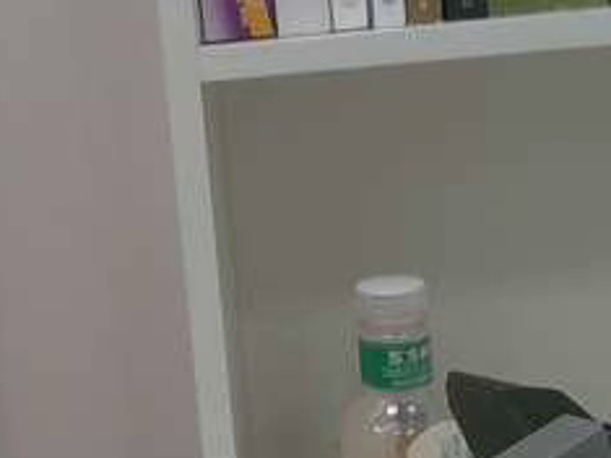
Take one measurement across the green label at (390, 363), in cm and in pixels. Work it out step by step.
Physical span ~ 3.9 cm
Edges: (359, 365), (430, 362)
Span in pixels = sqrt((430 - 359)**2 + (365 - 362)**2) = 71 px
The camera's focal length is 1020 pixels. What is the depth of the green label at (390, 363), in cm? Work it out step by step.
Distance from the camera = focal length * physical span / span in pixels = 1020 * 3.9 / 71 = 56.0 cm
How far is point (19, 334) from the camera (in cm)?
82.7
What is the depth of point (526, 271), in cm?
77.4
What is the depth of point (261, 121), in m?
0.78
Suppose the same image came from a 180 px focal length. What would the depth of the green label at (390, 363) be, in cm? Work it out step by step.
Distance from the camera = focal length * physical span / span in pixels = 180 * 3.9 / 71 = 9.9 cm
